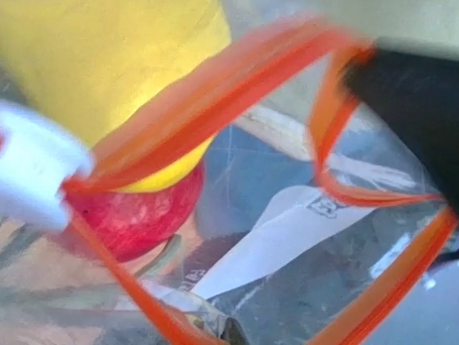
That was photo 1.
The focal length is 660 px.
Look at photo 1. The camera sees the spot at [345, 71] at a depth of 180 millimeters.
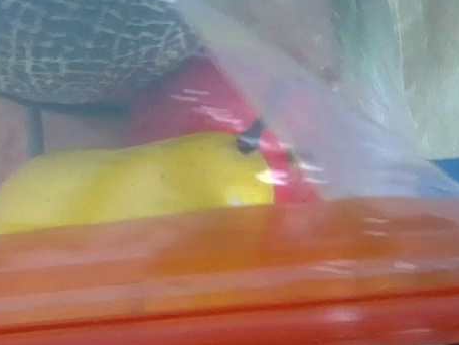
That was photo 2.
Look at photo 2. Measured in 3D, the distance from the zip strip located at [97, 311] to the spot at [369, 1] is 226 millimeters.
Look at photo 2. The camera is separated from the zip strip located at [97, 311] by 88 millimeters.
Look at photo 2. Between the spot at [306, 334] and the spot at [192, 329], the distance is 15 millimeters.
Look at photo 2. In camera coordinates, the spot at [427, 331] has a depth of 83 millimeters.
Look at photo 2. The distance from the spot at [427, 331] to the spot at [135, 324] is 39 millimeters.
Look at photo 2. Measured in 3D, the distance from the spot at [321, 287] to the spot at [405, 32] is 231 millimeters.
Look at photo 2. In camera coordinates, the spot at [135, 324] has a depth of 86 millimeters.
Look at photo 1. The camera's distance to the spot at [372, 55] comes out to 181 millimeters.
